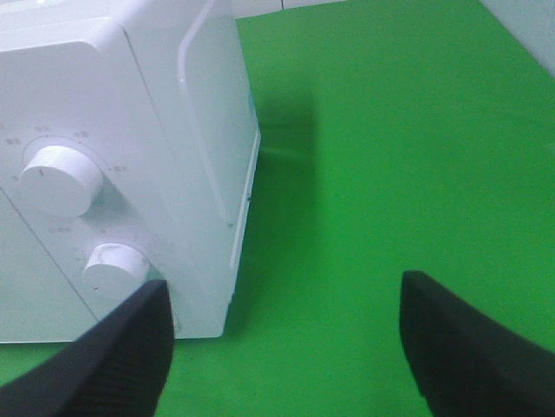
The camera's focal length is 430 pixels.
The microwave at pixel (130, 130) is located 13.3 cm from the end effector's fingertips.
